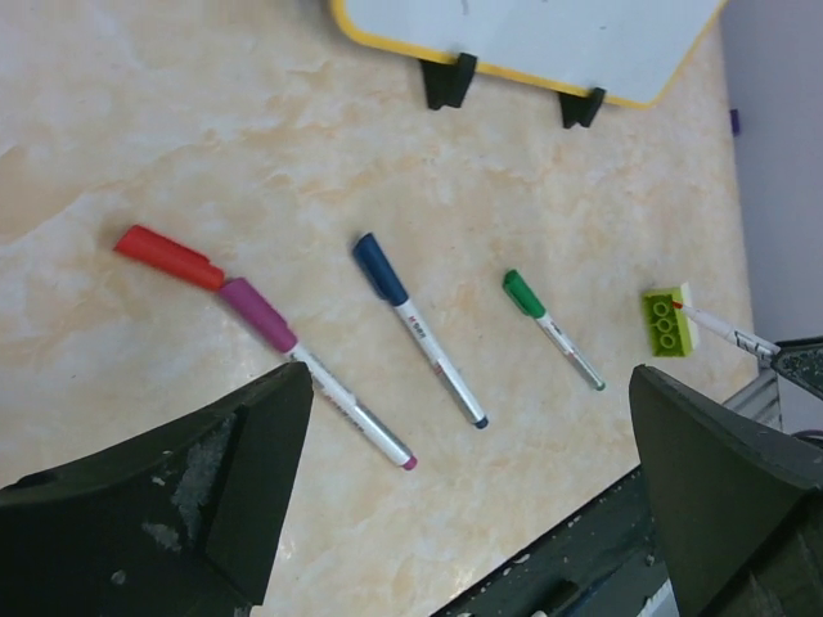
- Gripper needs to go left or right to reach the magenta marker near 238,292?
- left
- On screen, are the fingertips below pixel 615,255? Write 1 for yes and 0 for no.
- 1
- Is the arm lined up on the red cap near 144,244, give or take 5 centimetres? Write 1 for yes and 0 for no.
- 0
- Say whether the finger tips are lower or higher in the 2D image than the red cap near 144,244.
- lower
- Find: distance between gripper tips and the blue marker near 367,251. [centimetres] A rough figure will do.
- 16 centimetres
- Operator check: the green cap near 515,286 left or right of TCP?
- right
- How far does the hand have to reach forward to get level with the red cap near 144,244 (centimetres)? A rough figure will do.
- 8 centimetres
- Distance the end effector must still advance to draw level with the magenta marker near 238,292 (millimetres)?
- 79 millimetres
